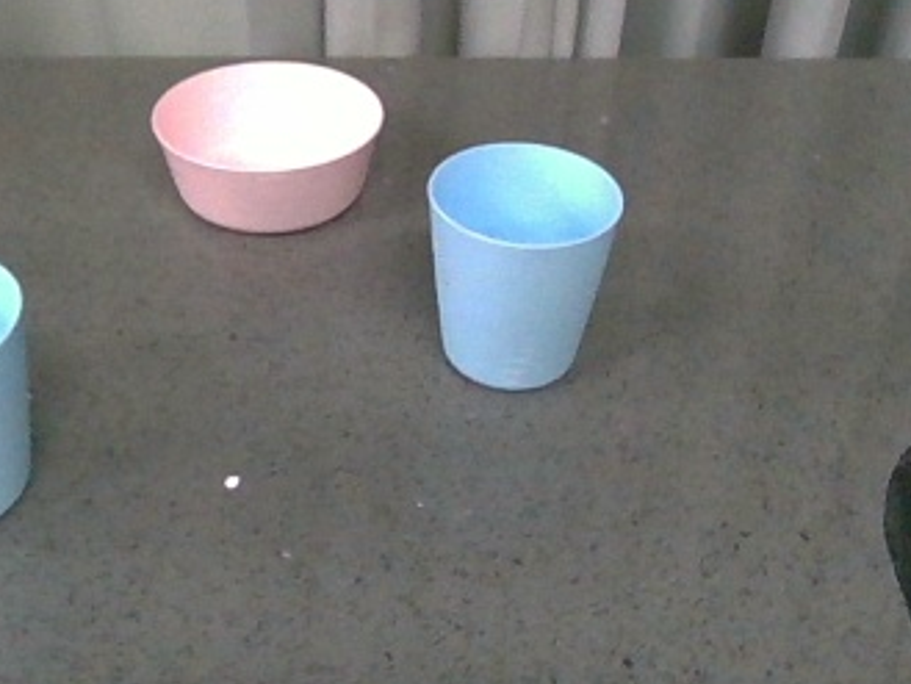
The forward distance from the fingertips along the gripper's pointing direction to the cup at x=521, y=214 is 34.4 centimeters.
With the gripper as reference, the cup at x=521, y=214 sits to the right.
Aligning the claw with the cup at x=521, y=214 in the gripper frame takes 7.1 centimeters right and 16.3 centimeters down.
